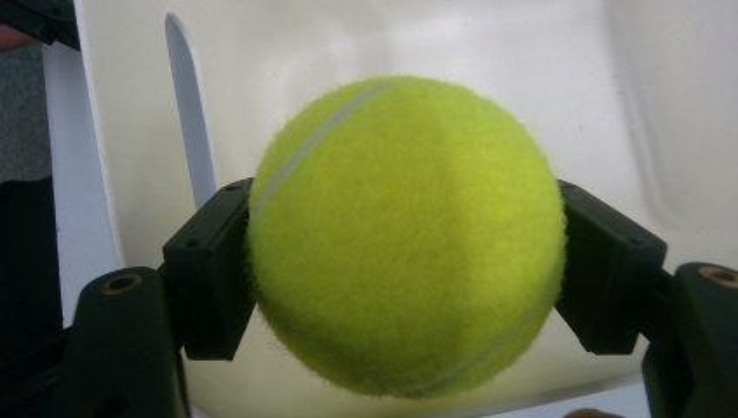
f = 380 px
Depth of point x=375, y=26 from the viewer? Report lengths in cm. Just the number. 23.4
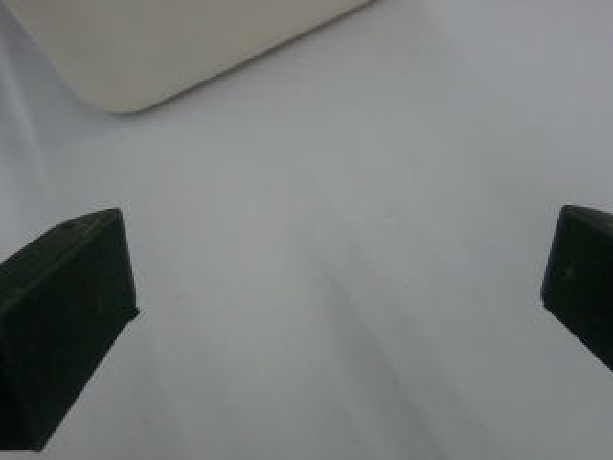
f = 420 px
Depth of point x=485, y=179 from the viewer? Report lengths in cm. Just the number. 21.9
